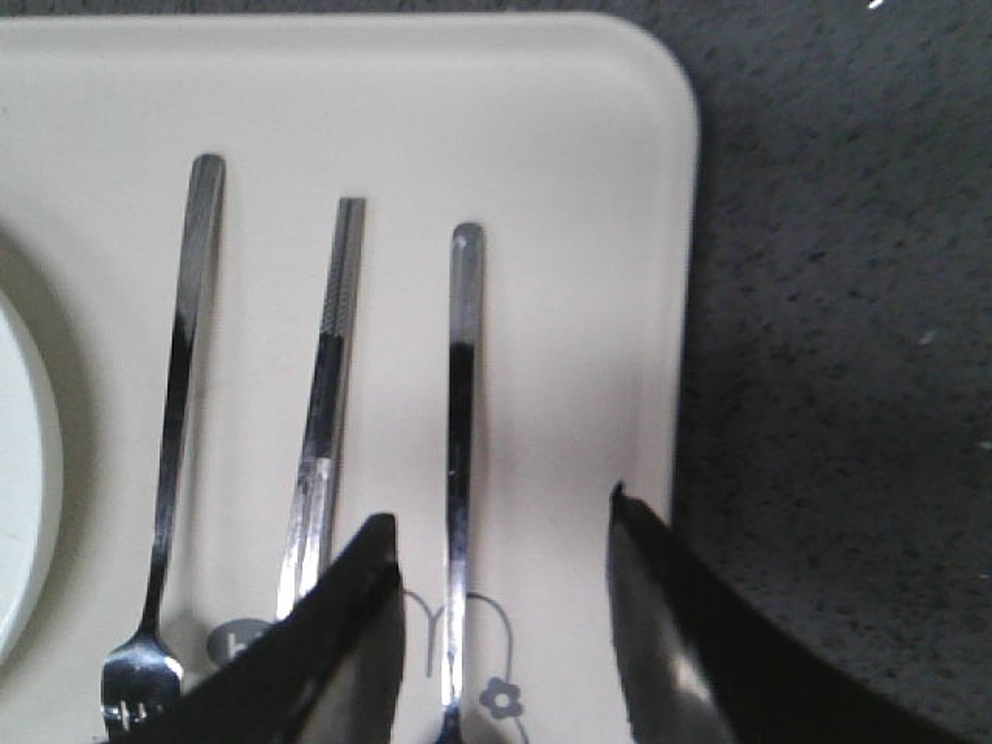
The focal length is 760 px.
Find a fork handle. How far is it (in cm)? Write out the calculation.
Location: (202, 225)
Edges: (153, 633), (209, 156)
Apparent size = √((209 - 153)² + (633 - 156)²) = 480 px
Actual size ≈ 14.0 cm
Depth = focal length × actual size / apparent size = 760 × 14.0 / 480 = 22.2 cm
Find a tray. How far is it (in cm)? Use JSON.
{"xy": [543, 127], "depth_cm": 22.0}
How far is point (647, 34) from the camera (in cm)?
20.4
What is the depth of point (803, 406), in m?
0.207
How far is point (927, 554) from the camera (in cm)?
20.1
